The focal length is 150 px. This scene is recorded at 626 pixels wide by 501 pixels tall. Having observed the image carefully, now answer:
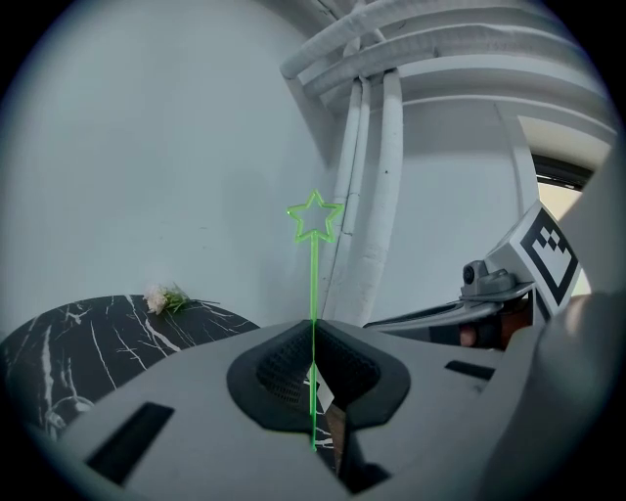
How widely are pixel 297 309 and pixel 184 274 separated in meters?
0.742

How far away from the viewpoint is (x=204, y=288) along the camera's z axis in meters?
0.566

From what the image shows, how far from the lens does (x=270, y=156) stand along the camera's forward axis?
2.250ft

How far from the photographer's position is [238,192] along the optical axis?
615 millimetres

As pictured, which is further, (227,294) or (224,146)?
(227,294)

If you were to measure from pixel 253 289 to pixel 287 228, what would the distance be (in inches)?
15.21

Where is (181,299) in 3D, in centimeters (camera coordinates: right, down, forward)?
(-49.0, 19.0, 42.5)

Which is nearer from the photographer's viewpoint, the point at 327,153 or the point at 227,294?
the point at 227,294

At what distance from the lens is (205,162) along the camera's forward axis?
0.486m

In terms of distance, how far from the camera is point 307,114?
0.780 meters

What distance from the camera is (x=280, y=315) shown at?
0.903m

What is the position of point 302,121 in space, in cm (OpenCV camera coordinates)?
(-7.0, -80.7, 77.0)

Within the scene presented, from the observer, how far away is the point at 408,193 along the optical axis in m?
0.649

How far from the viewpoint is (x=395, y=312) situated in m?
0.645

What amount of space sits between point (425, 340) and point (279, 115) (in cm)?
103.1

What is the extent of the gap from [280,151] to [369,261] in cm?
72.7

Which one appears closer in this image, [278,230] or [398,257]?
[398,257]

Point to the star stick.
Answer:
[314,274]
